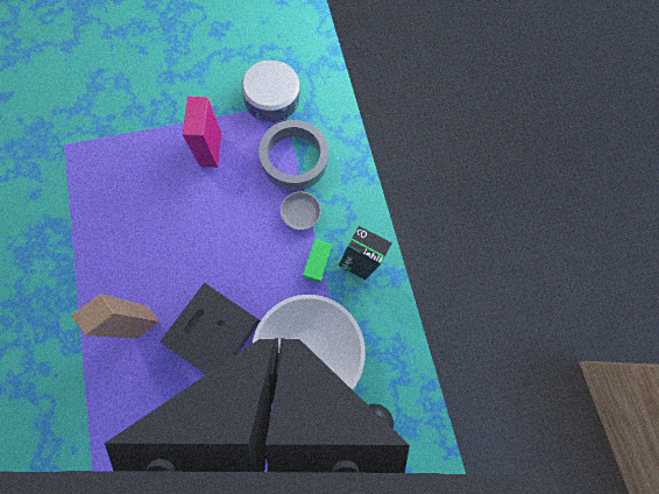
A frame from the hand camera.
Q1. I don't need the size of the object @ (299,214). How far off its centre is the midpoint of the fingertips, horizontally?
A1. 7.4 inches

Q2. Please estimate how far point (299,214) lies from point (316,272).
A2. 3.6 inches

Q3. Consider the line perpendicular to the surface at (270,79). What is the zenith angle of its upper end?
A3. 0 degrees

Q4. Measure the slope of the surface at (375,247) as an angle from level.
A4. 0 degrees

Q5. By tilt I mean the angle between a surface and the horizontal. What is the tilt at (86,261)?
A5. 0 degrees

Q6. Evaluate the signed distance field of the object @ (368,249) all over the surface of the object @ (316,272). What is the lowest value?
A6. 0.6 inches

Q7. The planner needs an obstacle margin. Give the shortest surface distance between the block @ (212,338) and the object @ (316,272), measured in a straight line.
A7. 3.2 inches

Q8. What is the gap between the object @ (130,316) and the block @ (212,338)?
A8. 1.1 inches

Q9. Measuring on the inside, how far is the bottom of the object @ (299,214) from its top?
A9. 0.4 inches

